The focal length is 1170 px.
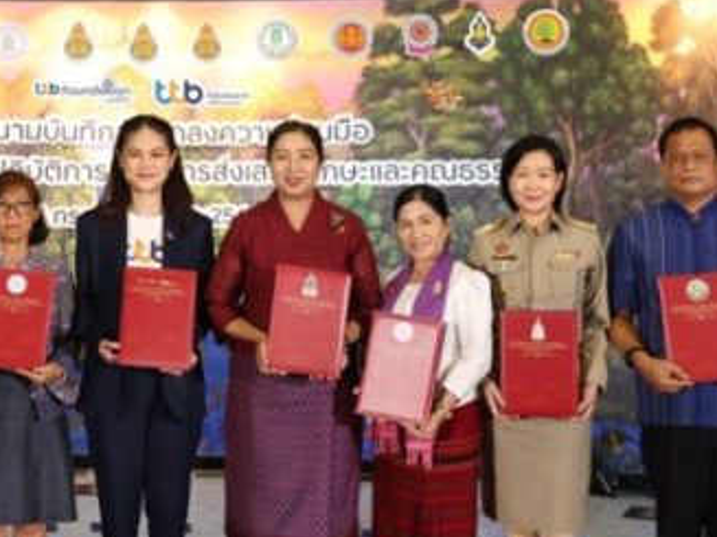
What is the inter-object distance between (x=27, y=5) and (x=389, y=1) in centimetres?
221

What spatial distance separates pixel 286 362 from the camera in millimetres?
3208

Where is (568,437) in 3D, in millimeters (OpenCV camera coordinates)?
(579, 488, 3531)

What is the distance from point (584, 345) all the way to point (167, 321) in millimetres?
1218

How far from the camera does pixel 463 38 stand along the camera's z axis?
7.46 metres

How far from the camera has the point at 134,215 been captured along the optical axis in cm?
340

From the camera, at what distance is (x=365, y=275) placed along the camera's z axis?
345cm

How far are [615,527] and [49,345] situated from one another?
375cm

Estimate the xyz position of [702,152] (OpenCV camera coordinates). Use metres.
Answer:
(0.93, -0.32, 3.62)

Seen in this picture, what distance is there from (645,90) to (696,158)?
379cm

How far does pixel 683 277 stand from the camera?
11.7 ft

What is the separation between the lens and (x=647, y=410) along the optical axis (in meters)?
3.76

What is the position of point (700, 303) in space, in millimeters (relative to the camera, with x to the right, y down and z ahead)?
(913, 106, 3525)

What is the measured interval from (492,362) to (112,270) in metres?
1.11

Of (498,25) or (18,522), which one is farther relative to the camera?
(498,25)

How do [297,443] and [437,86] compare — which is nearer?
[297,443]

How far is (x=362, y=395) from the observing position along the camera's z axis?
128 inches

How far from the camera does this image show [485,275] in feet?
11.5

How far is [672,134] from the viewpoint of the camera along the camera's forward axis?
3.71m

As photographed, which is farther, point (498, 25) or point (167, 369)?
point (498, 25)

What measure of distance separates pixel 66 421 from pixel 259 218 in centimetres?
86
